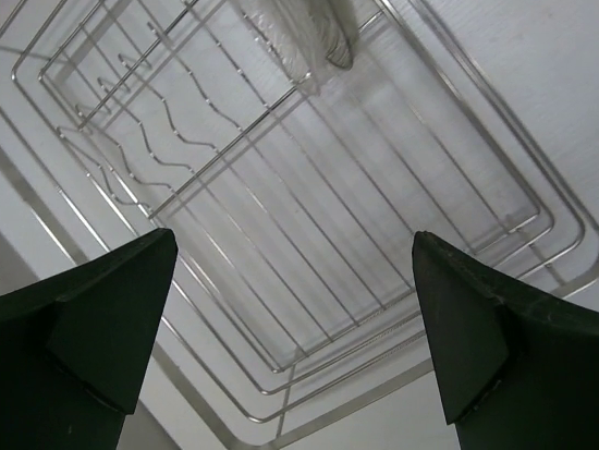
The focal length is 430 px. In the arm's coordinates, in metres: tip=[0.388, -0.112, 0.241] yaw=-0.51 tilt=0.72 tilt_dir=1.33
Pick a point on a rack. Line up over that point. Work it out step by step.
Rack: at (293, 210)
Where the gripper would land: (364, 162)
Offset right in the image ≈ -0.063 m
Offset up in the image ≈ -0.047 m
Image right, in the arm's axes = (cos(yaw), sin(yaw)) = (cos(-0.51), sin(-0.51)) = (0.873, -0.488)
Image up, in the arm's axes = (-sin(yaw), cos(yaw)) = (0.488, 0.873)
Move = offset right × image right + offset up × image up = -0.063 × (0.873, -0.488) + (-0.047) × (0.488, 0.873) = (-0.078, -0.010) m
Goal = tip + move = (0.388, -0.112) + (-0.078, -0.010) = (0.310, -0.122) m
Distance to move = √((-0.078)² + (-0.010)²) = 0.079 m
Lined up before moving (within 0.02 m)? 0.079 ≥ 0.02, so no
